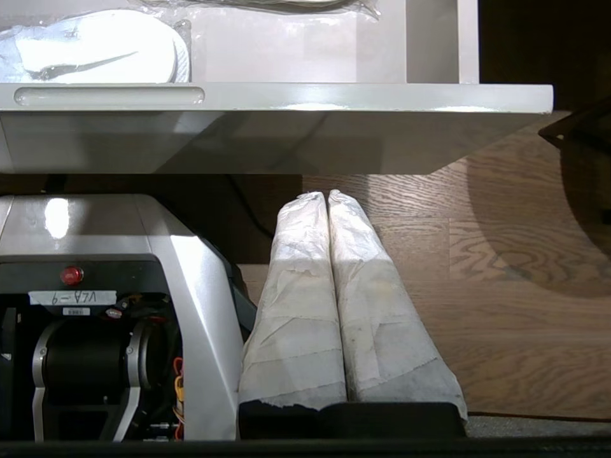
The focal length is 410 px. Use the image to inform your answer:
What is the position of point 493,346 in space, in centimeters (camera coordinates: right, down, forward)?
(37.6, 23.7, 83.4)

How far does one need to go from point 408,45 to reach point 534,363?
70.2cm

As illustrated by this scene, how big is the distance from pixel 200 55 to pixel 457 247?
2.029 feet

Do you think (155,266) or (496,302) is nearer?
(155,266)

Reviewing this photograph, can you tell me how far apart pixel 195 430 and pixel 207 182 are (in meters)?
0.466

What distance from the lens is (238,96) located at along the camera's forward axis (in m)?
0.254

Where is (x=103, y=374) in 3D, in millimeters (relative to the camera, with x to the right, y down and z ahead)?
(-308, 221, 610)

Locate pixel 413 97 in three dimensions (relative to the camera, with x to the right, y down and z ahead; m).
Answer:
(0.067, -0.083, 0.259)

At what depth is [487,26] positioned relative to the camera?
0.866 meters

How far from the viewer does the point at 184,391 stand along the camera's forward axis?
57.5 centimetres

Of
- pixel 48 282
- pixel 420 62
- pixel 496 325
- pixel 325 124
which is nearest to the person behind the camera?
pixel 325 124

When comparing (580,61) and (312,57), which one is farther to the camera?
(580,61)

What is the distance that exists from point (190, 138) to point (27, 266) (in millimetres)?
430

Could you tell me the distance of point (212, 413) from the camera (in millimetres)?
572

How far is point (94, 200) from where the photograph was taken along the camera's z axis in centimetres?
59.0

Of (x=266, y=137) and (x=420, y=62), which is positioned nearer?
(x=266, y=137)

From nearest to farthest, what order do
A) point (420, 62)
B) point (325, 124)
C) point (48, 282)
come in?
point (325, 124) < point (420, 62) < point (48, 282)

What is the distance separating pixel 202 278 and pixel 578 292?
2.456ft

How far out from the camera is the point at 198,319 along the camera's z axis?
58.1cm

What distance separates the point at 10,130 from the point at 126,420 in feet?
1.555

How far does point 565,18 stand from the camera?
87.2 centimetres

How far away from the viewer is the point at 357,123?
0.926 feet

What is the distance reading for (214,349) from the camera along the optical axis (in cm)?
58.0
